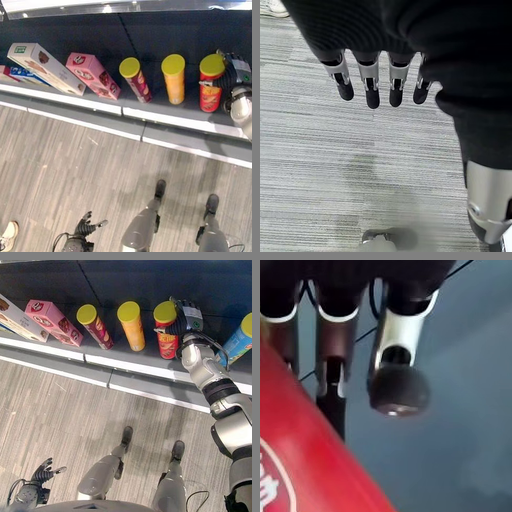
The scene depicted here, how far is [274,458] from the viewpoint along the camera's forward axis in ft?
0.23

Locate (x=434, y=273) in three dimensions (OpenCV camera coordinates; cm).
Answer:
(1.0, -2.5, 8.6)

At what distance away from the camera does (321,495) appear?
2.83 inches

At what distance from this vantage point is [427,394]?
0.12 meters

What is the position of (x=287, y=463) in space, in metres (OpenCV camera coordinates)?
(-0.022, 0.017, 0.071)

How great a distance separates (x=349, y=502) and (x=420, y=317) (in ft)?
0.23

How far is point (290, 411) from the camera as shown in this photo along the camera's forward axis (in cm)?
7.8

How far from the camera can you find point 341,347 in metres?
0.13

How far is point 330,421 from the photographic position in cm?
14.6

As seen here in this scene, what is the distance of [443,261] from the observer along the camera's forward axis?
0.08 meters

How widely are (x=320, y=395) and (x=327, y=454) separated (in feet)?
0.21

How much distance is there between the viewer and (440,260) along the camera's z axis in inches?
3.20

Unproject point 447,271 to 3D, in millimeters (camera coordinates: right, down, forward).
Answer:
(13, -26, 88)

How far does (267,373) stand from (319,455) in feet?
0.08

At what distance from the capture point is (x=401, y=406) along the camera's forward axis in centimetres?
11.7
